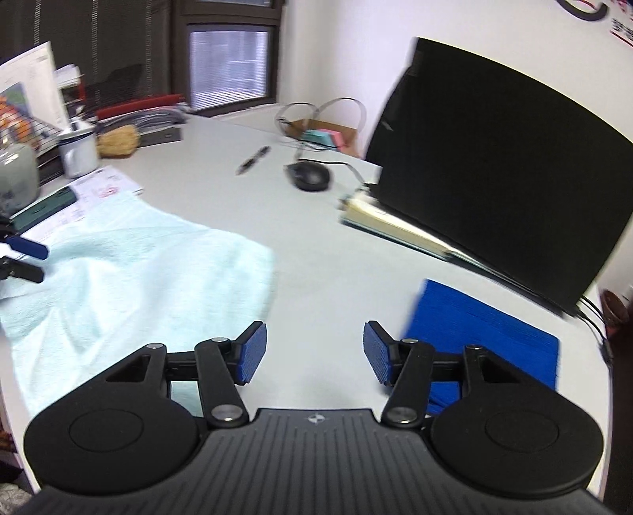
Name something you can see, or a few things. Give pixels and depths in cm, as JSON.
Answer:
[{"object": "folded dark blue cloth", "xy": [487, 329], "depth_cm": 22.8}]

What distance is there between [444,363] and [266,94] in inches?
74.32

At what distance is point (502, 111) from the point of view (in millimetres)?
227

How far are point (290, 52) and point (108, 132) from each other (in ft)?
4.414

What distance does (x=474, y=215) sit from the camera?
0.298m

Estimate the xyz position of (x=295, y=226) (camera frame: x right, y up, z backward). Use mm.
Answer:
(-22, 38, -370)

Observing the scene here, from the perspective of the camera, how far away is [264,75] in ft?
5.075

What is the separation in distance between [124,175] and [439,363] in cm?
58.5

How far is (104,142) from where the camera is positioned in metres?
0.535

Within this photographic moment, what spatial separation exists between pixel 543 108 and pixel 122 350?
445 millimetres

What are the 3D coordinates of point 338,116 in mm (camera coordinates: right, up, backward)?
(165, 902, -1754)

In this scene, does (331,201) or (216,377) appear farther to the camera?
(331,201)

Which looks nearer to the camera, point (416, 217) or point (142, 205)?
point (416, 217)

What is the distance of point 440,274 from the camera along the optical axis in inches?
12.39

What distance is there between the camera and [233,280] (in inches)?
11.08

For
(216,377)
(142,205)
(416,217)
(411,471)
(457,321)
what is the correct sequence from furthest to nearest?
(142,205), (416,217), (457,321), (216,377), (411,471)

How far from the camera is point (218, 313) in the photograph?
247mm

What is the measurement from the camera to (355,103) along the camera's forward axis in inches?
64.62
